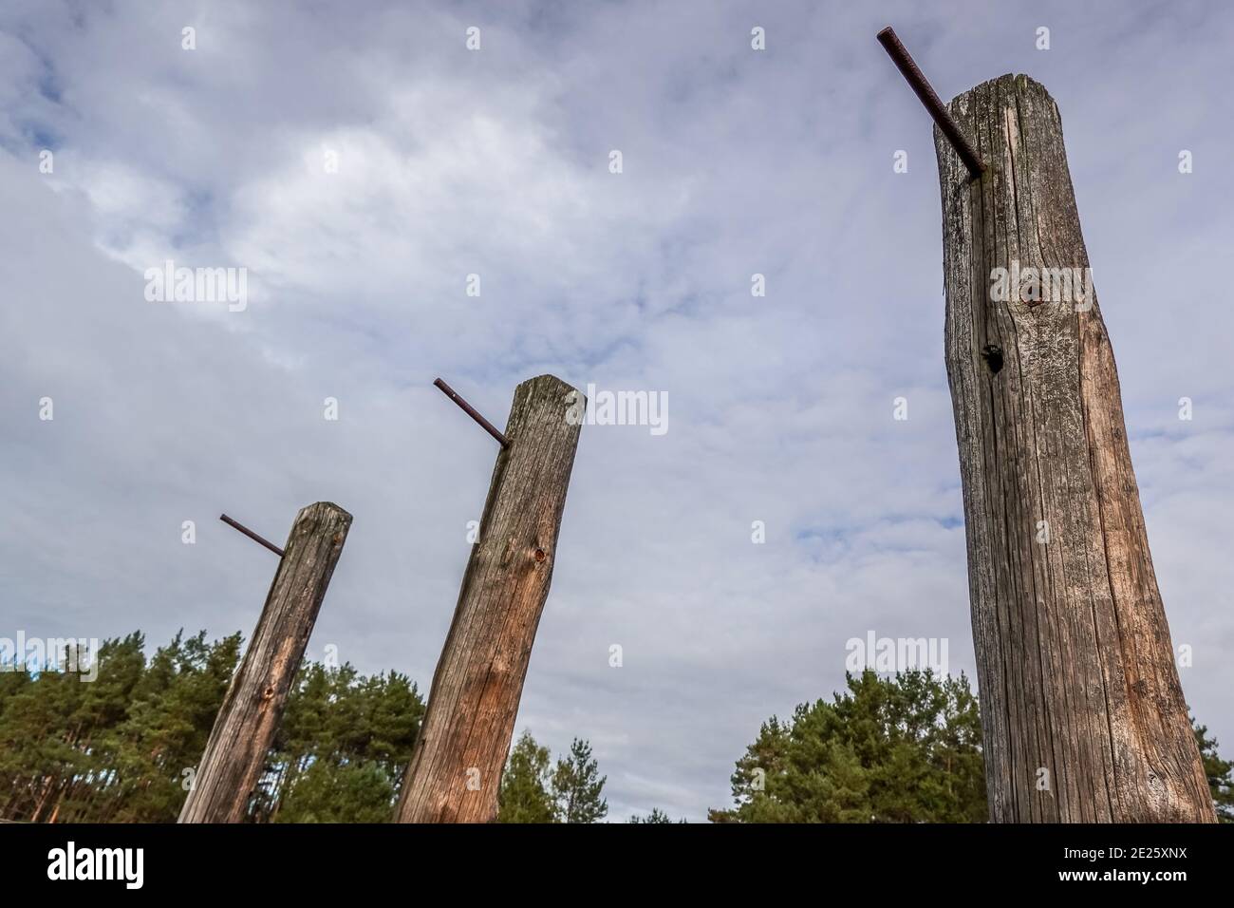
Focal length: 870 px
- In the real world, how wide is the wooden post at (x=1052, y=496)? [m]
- ~0.24 metres
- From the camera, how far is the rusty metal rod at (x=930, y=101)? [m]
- ~1.41 metres
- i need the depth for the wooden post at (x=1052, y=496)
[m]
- ~1.24 metres
